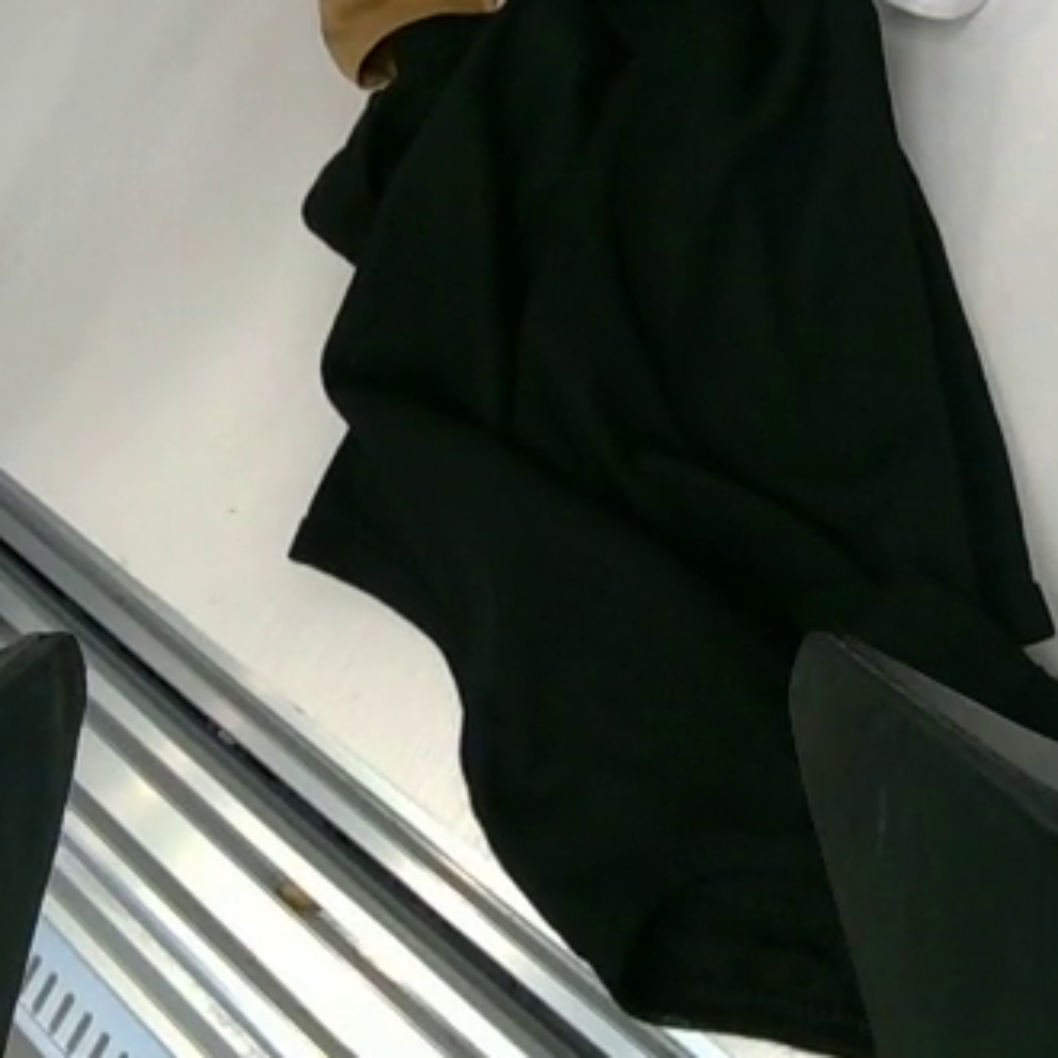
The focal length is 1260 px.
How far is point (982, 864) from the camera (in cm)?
9.8
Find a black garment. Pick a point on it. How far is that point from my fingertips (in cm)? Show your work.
Where the fingertips would meet: at (433, 659), depth ~ 14.9 cm
Black garment: at (652, 376), depth ~ 37.3 cm
Forward = object depth - fingertip depth = 37.3 - 14.9 = 22.4 cm
Right of the fingertips ~ 6.2 cm
Down from the fingertips ~ -5.4 cm
Straight-line distance = sqrt(forward**2 + right**2 + down**2) = sqrt(22.4**2 + 6.2**2 + (-5.4)**2) = 23.9 cm
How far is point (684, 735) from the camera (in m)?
0.360
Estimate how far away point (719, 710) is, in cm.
35.2
